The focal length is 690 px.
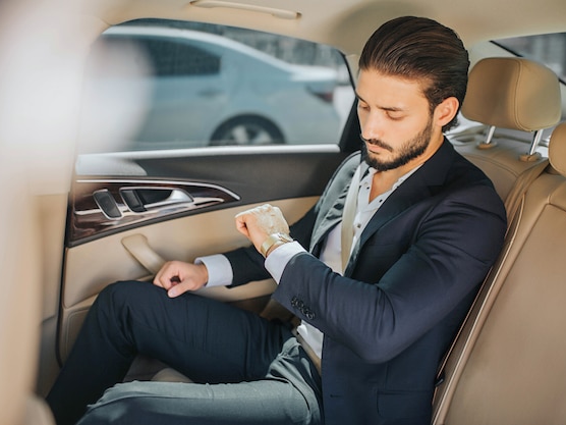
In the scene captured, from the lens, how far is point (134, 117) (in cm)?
503

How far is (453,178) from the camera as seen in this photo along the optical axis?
1.53 meters

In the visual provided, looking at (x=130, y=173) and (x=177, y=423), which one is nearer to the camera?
(x=177, y=423)

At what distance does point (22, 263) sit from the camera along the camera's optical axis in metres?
0.91

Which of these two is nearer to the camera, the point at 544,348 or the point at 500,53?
the point at 544,348

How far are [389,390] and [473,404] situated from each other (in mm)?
177

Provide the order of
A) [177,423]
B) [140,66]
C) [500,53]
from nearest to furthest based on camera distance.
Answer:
1. [177,423]
2. [500,53]
3. [140,66]

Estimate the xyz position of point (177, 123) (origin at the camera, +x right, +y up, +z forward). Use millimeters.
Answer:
(-768, 646, 5047)

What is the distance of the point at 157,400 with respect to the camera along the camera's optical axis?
136 centimetres

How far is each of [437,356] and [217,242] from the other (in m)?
0.89

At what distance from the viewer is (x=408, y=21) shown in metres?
1.50

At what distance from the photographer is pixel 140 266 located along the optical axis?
2.04 meters

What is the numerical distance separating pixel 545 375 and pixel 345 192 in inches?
26.8

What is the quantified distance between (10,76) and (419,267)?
819 mm

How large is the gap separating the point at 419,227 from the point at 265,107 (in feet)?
12.5

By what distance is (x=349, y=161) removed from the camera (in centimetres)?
189

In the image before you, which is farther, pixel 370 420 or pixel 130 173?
pixel 130 173

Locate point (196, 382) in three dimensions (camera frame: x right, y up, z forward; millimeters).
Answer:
(-213, -420, 1711)

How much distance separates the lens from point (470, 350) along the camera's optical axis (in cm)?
148

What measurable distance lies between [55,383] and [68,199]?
0.47 metres

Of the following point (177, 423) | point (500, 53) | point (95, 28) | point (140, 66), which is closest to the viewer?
point (177, 423)

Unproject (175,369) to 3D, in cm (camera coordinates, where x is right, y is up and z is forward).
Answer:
(-27, -39, 173)

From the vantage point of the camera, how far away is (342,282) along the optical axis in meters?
1.34
